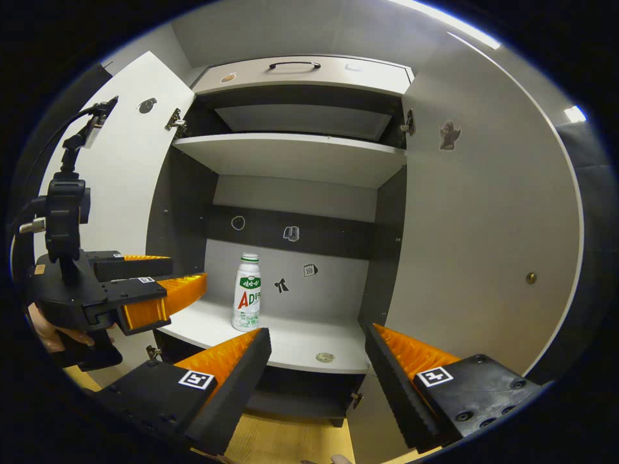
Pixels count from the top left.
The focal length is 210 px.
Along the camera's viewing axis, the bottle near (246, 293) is 38.7cm out.
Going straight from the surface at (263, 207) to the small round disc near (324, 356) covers 45.3cm.
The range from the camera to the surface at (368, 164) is 38.5cm.
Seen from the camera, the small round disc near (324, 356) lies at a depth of 33.1cm.
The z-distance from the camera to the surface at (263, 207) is 56.5cm.
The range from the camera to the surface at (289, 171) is 50.3cm.
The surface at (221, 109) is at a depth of 43.4cm.
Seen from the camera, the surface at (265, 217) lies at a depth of 56.3cm.
